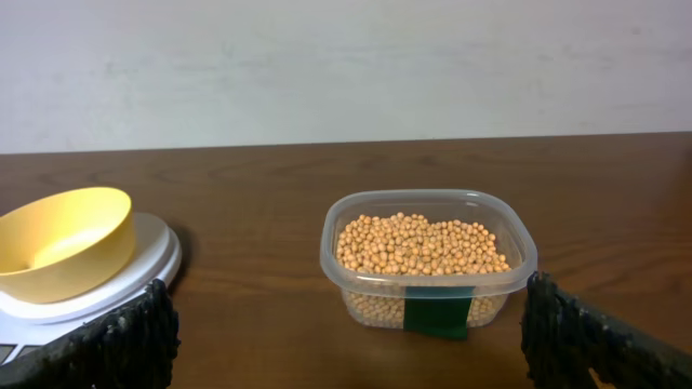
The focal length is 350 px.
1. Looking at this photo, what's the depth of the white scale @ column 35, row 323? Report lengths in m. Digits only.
0.273
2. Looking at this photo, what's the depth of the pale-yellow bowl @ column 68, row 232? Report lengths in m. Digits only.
0.335
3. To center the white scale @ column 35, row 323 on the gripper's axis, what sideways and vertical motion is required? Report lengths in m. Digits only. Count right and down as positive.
-0.242, 0.136
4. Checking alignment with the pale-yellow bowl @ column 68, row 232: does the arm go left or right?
left
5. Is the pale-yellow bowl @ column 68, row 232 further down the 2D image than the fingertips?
no
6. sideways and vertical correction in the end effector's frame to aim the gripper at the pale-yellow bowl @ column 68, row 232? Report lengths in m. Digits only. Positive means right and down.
-0.266, 0.103
